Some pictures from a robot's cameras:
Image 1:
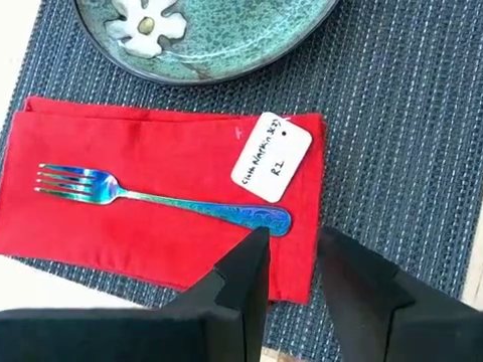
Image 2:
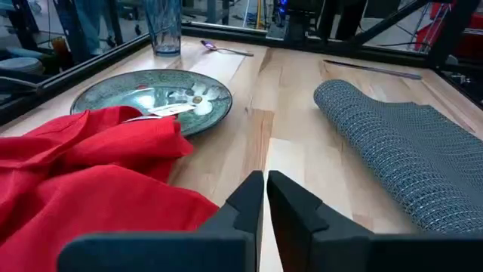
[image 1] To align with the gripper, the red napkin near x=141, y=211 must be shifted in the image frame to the right.
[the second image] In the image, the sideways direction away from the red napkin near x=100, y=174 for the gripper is right.
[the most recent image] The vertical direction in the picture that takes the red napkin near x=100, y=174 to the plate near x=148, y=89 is up.
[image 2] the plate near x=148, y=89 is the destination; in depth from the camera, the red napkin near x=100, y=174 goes farther
